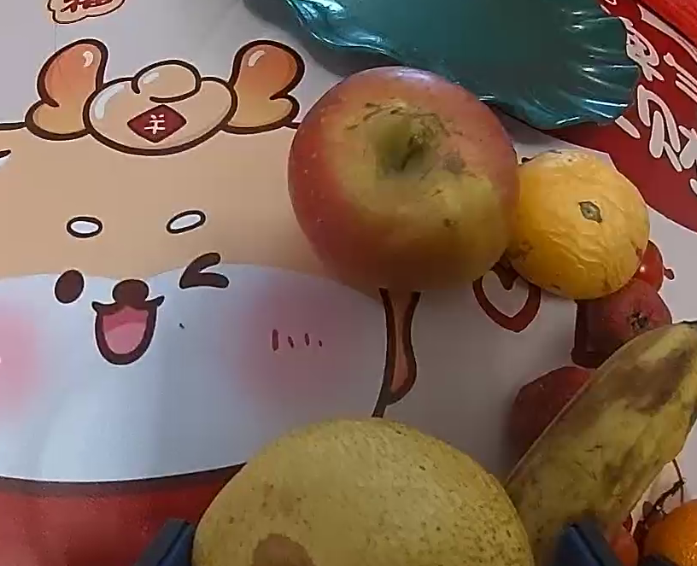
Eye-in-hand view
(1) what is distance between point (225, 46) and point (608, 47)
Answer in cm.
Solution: about 21.4 cm
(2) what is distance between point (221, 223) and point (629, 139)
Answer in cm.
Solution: about 23.0 cm
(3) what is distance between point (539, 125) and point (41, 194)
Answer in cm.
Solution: about 18.2 cm
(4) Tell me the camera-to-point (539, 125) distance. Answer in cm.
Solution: about 19.7 cm
